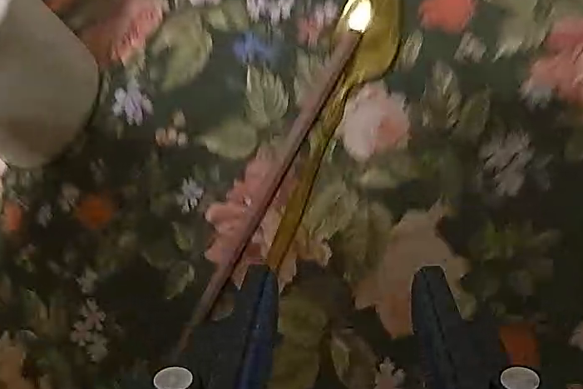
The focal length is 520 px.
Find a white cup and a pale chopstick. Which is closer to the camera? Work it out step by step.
White cup: at (18, 85), depth ≈ 21.0 cm
Pale chopstick: at (351, 40), depth ≈ 23.5 cm
Comparison: 21.0 < 23.5
Answer: white cup
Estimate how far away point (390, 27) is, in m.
0.231
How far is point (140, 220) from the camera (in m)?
0.232
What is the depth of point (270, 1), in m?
0.266
